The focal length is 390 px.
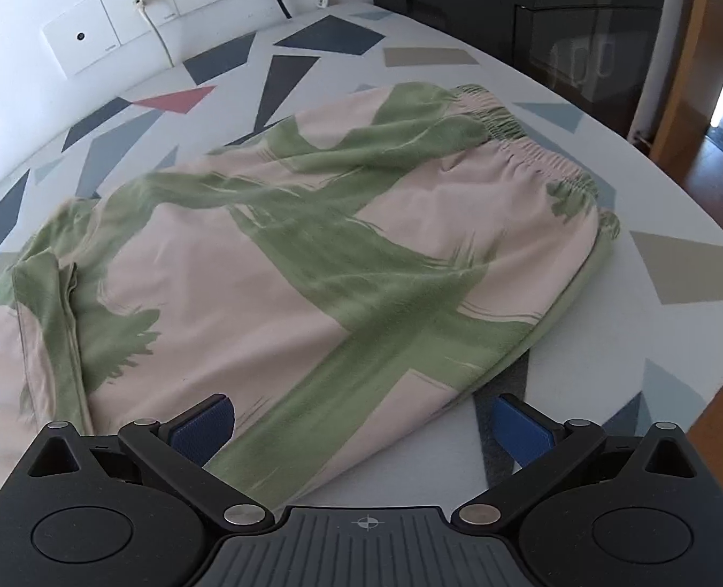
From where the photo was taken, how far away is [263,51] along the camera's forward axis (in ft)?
1.277

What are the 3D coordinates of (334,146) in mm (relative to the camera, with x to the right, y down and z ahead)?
(-16, -87, 228)

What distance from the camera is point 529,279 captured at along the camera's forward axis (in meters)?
0.164

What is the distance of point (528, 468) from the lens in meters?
0.068

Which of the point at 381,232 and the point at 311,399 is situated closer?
the point at 311,399

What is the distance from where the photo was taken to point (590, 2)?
27.6 centimetres

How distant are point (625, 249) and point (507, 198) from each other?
0.264 ft

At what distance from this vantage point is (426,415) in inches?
5.80

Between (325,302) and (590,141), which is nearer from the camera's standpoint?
(325,302)

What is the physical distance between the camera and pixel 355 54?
0.346m

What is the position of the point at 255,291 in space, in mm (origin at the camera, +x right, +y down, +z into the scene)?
(-50, -1, 185)

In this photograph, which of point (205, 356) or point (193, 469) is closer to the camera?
point (193, 469)

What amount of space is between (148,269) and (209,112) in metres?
0.195

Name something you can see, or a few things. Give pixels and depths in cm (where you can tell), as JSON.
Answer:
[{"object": "black appliance", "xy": [568, 0], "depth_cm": 26.6}, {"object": "white cable", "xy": [154, 31]}]

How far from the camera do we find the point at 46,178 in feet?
1.115

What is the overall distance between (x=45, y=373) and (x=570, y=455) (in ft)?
0.811

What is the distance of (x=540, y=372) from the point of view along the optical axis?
158 millimetres

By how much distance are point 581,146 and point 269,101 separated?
9.99 inches
